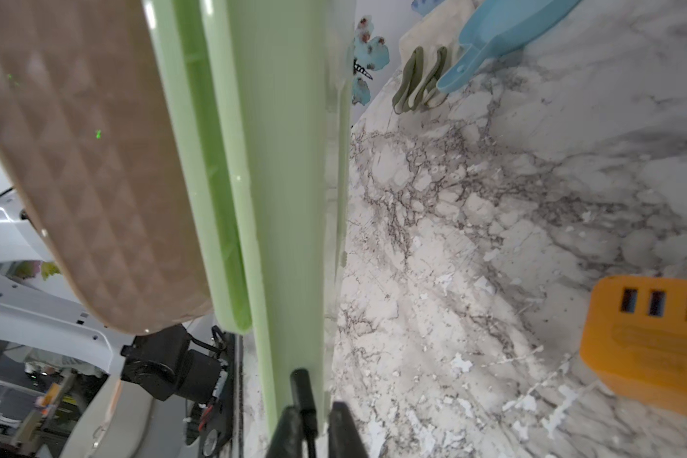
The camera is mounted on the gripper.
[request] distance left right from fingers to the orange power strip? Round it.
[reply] 16 cm right
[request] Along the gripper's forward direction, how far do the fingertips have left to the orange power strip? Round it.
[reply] Around 5 cm
